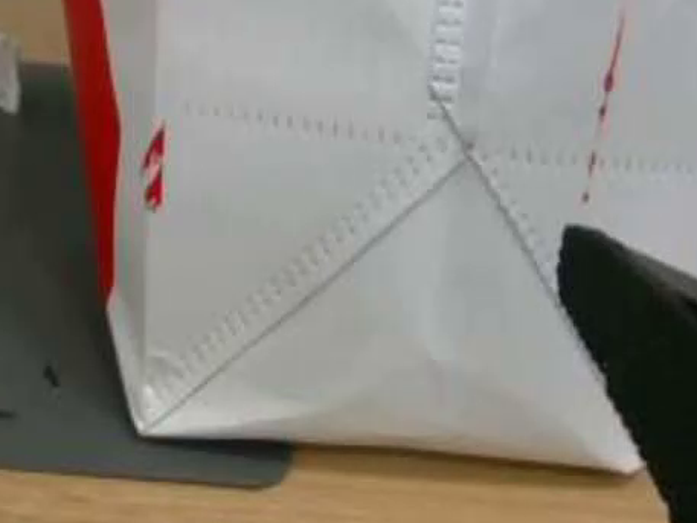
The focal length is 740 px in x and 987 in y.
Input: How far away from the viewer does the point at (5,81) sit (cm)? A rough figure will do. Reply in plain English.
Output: 49 centimeters.
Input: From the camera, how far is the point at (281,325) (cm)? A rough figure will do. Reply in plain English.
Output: The camera is 26 centimeters from the point at (281,325).
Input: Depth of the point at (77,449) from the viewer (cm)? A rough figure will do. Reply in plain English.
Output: I'd say 26 centimeters.
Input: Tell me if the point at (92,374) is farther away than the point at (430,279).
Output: yes
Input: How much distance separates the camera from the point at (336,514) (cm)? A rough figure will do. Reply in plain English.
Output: 26 centimeters or so.
